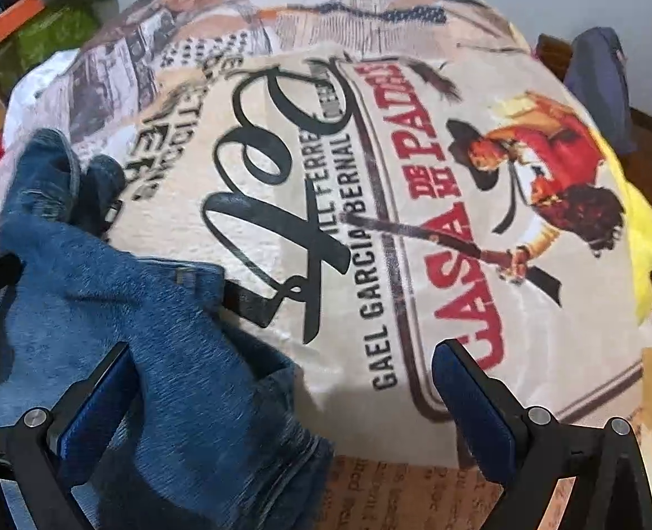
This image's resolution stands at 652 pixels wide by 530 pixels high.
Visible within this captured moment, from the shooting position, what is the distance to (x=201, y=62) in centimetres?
31.4

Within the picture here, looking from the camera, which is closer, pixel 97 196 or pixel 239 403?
pixel 239 403

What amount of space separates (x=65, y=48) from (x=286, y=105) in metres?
1.546

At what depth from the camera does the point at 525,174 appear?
0.217 m

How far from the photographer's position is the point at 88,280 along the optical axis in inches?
4.95

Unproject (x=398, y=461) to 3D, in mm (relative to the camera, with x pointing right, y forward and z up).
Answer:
(40, 155, -102)

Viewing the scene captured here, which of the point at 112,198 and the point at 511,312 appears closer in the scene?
the point at 511,312

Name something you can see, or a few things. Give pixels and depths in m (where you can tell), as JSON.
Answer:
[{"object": "jeans", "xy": [150, 312]}, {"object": "blanket", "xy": [396, 200], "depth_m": 0.196}]

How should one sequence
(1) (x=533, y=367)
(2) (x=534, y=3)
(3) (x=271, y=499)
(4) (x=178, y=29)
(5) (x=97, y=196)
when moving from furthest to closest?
(2) (x=534, y=3) > (4) (x=178, y=29) > (5) (x=97, y=196) > (1) (x=533, y=367) > (3) (x=271, y=499)

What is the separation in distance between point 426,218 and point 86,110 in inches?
17.49

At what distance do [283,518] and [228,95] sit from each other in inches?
10.61

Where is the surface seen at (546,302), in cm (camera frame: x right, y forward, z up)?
(13.4, 17.7, -2.4)

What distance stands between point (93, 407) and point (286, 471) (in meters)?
0.070

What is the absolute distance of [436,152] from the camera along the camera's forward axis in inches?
8.49

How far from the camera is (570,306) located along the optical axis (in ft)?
0.572

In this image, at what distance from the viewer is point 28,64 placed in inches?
32.20

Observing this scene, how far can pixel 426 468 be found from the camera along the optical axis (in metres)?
0.152

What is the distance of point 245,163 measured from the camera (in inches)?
7.88
